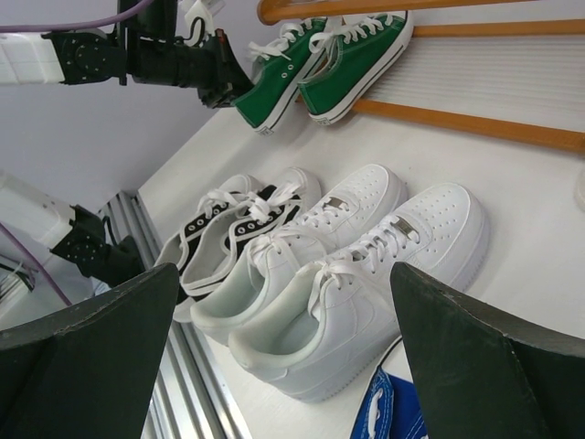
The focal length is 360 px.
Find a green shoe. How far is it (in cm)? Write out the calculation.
Position in the image: (364, 48)
Endpoints: (326, 33), (376, 79)
Size in the image = √((376 − 326)² + (79 − 33)²) = 68 px
Real size ≈ 10.2 cm
Depth = focal length × real size / size in the image = 360 × 10.2 / 68 = 54.0 cm
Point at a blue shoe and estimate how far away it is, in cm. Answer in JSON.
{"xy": [388, 415], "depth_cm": 28.1}
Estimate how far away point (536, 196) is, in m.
0.362
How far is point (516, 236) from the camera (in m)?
0.350
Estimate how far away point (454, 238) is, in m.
0.333
